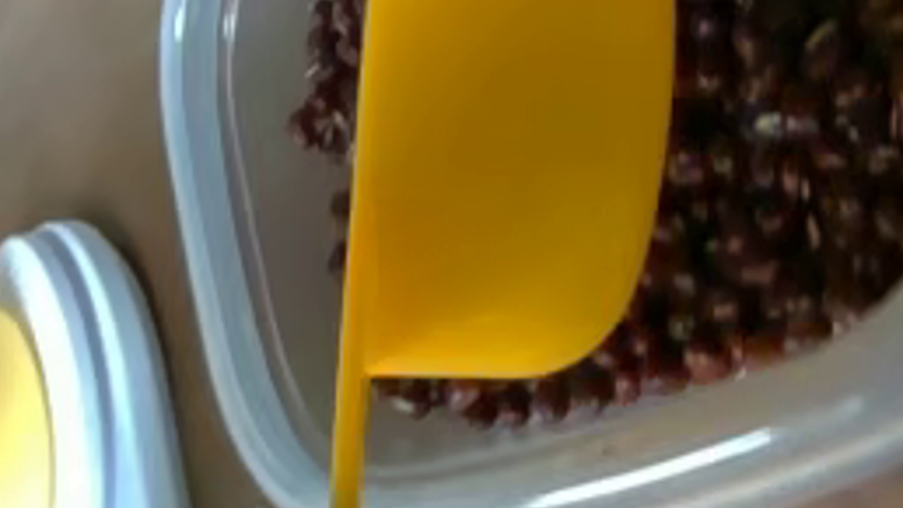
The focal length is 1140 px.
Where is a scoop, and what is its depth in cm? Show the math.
Pixel: (512, 99)
Endpoints: (354, 185), (655, 209)
Size in pixels = √((655 - 354)² + (209 - 185)²) = 302 px
Actual size ≈ 2.9 cm
Distance from the camera = focal length · actual size / size in pixels = 1140 · 2.9 / 302 = 10.9 cm
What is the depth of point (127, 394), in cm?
39.8
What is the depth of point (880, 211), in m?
0.130
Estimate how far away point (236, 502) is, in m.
0.374
